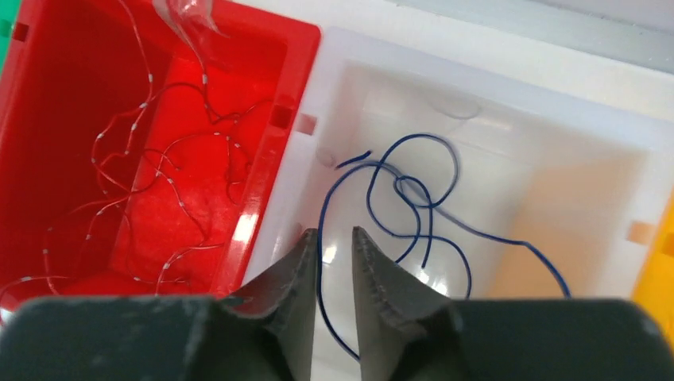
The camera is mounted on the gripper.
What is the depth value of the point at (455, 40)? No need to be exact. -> 19 cm
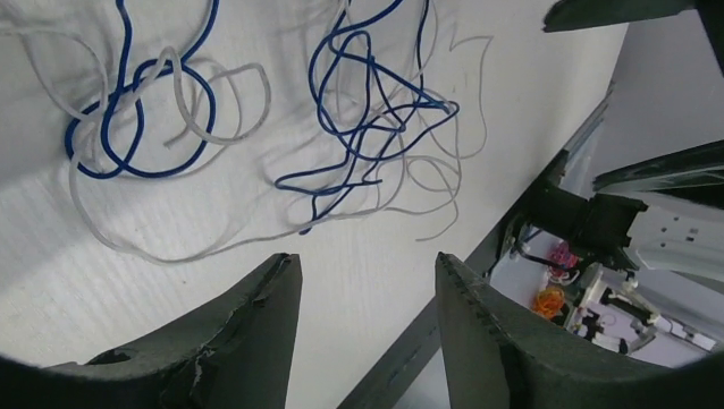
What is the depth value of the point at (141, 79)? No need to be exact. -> 16 cm
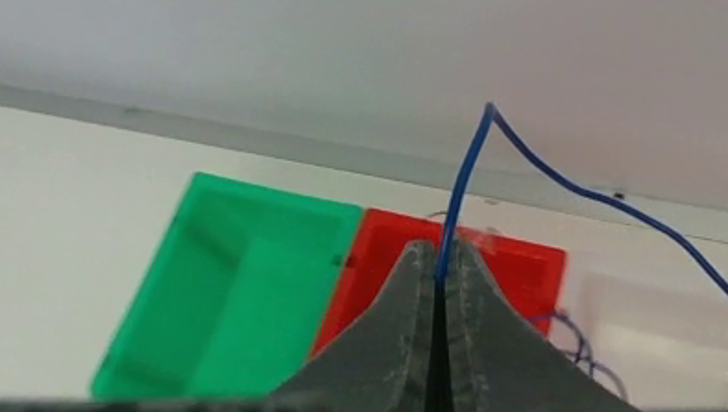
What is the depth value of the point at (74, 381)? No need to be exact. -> 58 cm
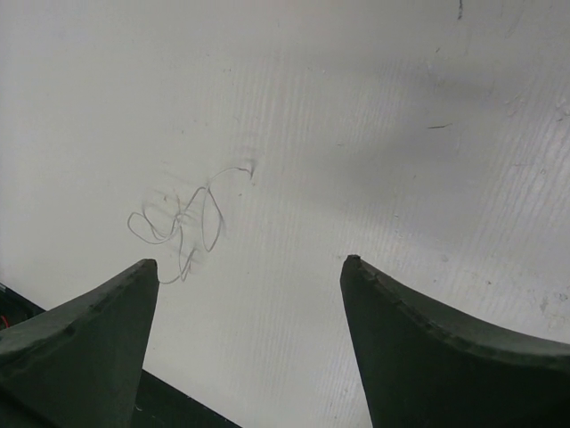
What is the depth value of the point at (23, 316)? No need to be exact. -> 56 cm
